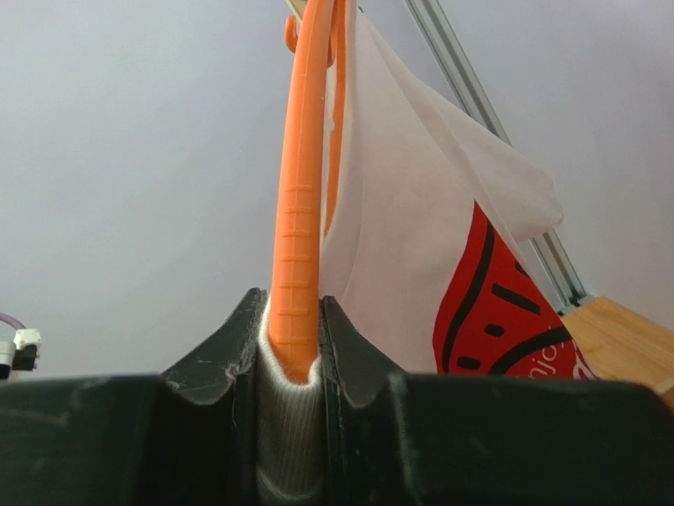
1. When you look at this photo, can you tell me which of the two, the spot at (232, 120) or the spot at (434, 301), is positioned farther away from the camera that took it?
The spot at (232, 120)
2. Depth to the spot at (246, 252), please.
74.1 centimeters
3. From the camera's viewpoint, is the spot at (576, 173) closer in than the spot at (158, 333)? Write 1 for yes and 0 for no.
1
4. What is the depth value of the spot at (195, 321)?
76.6 centimeters
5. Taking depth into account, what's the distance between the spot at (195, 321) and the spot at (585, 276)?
64.3 centimeters
